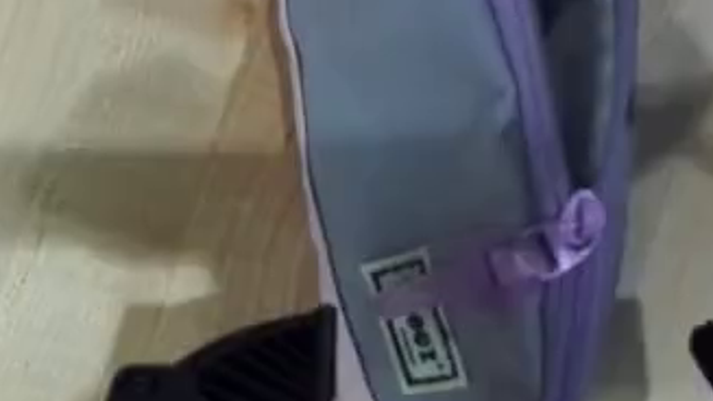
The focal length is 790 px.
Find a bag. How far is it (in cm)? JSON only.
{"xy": [443, 175], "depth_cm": 19.7}
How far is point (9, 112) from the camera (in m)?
0.25
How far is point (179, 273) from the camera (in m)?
0.26
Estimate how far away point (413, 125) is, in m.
0.20
